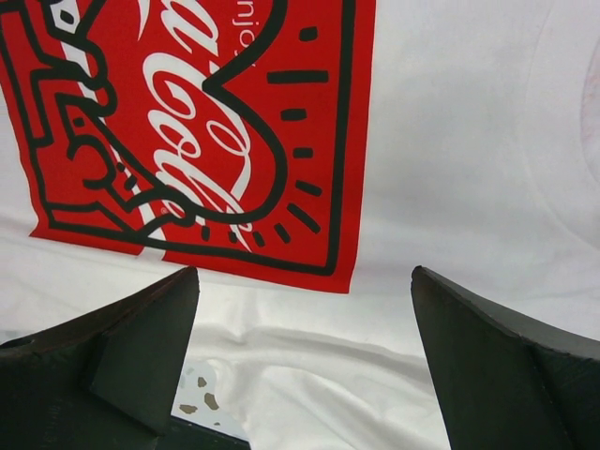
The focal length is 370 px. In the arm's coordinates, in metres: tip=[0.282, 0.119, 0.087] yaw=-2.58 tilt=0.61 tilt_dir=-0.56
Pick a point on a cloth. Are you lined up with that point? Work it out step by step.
Cloth: pixel (482, 187)
Spot straight below the gripper: (343, 219)
Error right in the picture ~ 0.073 m
Error up in the picture ~ 0.024 m
Picture right, in the arm's axes = (cos(yaw), sin(yaw)) = (cos(-2.58), sin(-2.58)) = (-0.846, -0.533)
Picture up, in the arm's axes = (-sin(yaw), cos(yaw)) = (0.533, -0.846)
Move = error right * picture right + error up * picture up = 0.073 * (-0.846, -0.533) + 0.024 * (0.533, -0.846) = (-0.049, -0.059) m
Goal = tip + move = (0.282, 0.119) + (-0.049, -0.059) = (0.233, 0.060) m
Length of the move = sqrt((-0.049)**2 + (-0.059)**2) = 0.077 m
Lined up (within 0.02 m)? 0.077 >= 0.02, so no
